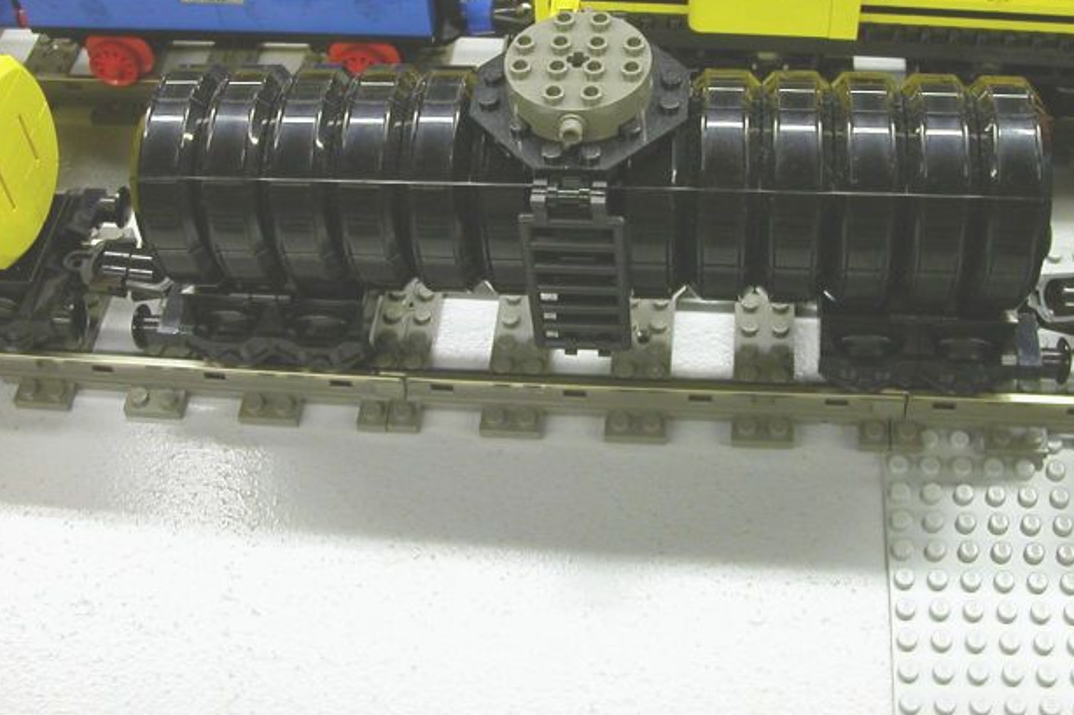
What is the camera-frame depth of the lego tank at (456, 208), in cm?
36.0
